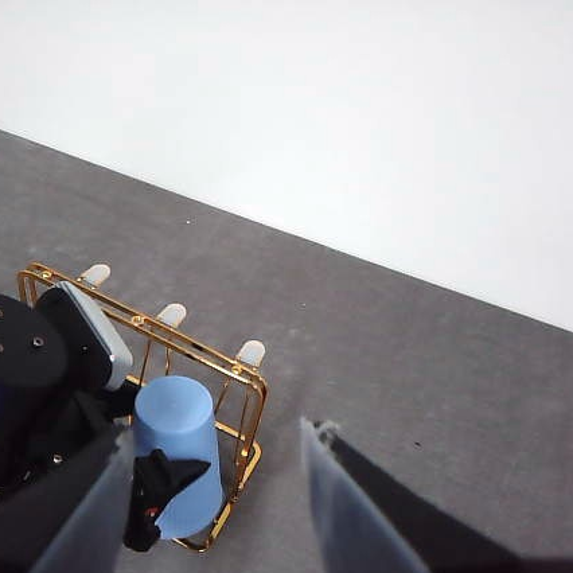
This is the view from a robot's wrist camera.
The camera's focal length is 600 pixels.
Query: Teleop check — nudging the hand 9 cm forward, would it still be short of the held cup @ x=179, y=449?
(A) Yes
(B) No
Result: (A) Yes
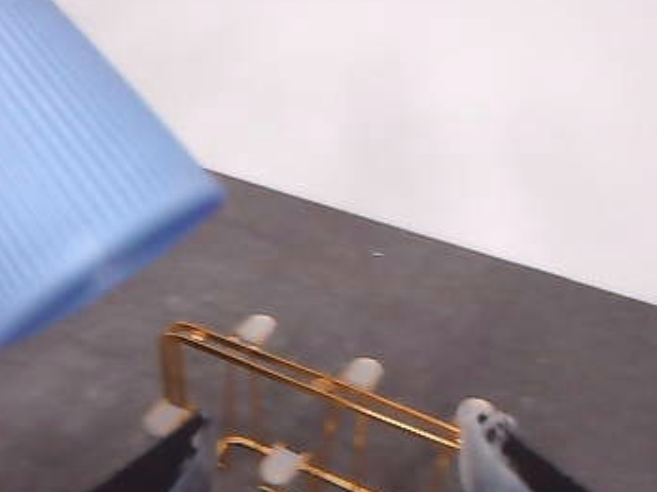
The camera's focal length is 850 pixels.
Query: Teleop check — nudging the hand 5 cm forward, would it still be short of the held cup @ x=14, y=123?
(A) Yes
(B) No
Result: (A) Yes
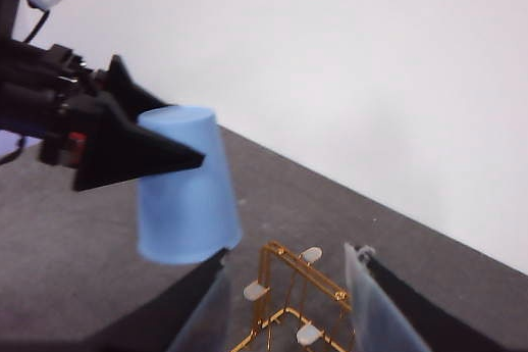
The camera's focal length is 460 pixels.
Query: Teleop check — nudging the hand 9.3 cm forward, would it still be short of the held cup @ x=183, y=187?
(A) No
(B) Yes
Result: (B) Yes
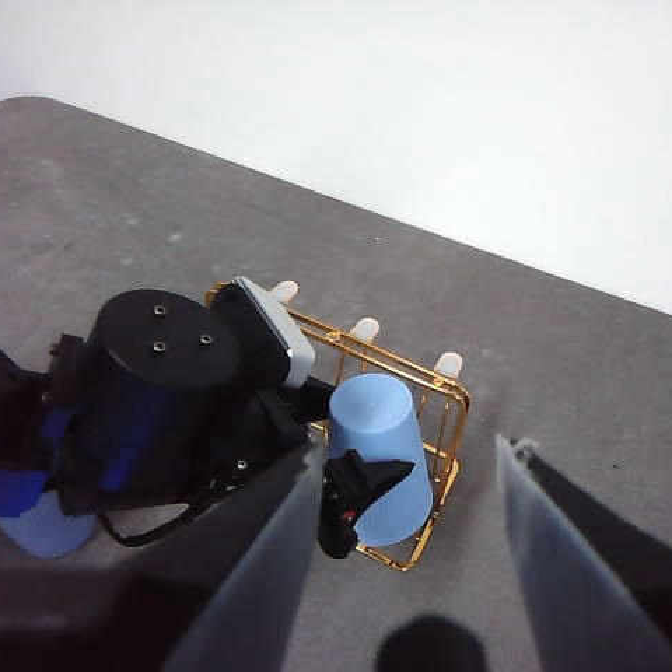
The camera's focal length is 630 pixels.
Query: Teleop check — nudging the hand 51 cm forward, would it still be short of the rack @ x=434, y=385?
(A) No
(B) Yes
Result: (A) No
